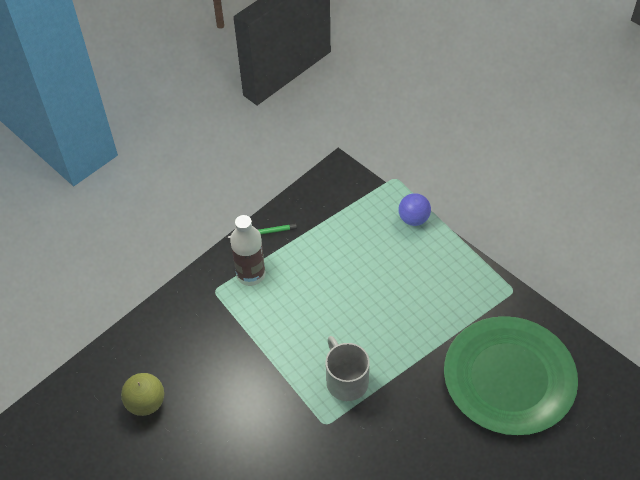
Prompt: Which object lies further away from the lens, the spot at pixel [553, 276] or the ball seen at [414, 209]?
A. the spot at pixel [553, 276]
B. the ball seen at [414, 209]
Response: A

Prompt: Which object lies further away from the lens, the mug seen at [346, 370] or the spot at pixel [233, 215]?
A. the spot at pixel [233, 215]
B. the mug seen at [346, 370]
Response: A

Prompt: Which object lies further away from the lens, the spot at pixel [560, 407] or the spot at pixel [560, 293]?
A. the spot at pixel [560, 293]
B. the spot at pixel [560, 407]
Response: A

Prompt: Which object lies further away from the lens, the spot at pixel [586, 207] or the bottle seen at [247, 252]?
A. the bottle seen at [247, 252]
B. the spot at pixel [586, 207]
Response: B

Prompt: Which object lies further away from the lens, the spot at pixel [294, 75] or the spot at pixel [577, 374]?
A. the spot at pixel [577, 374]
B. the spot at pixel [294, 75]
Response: B

